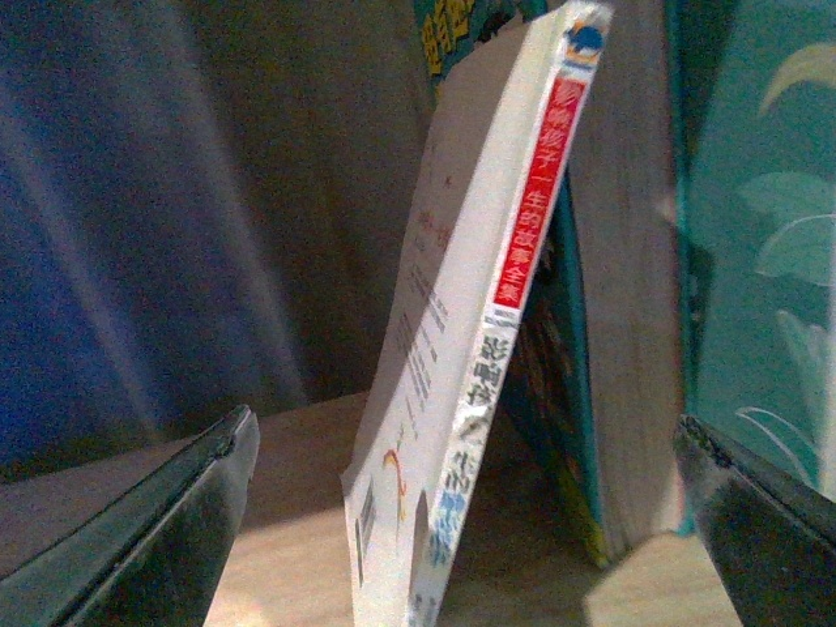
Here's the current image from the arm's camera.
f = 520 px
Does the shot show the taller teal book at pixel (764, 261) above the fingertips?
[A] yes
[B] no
A
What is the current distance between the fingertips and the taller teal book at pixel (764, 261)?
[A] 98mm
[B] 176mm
A
